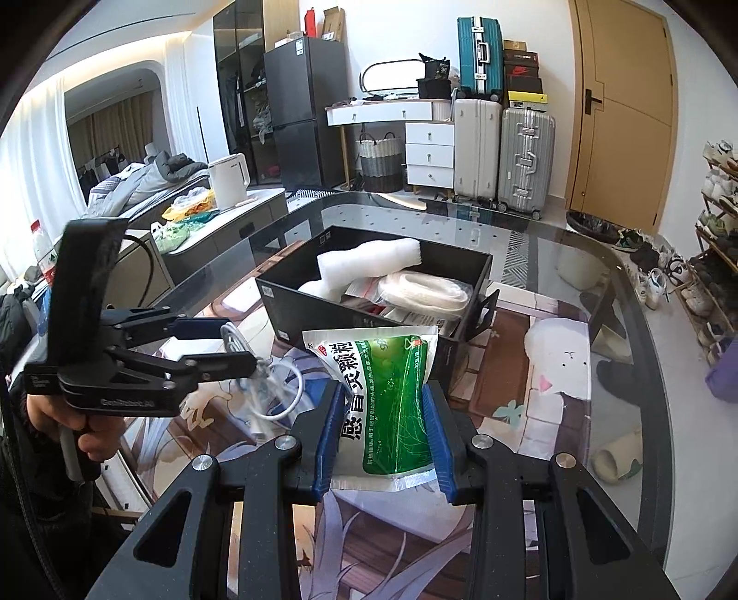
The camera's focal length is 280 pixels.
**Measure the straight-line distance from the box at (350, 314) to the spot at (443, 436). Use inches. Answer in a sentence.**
My estimate is 4.7in.

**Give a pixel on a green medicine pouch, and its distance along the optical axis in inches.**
(392, 392), 4.7in

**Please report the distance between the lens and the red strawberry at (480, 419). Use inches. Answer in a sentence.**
I don't see the red strawberry anywhere in the frame.

